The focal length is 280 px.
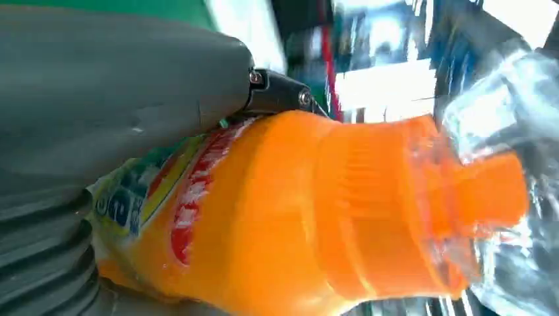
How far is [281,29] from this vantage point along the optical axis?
65.75 inches

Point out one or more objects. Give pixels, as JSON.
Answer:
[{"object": "bottle", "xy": [296, 217]}]
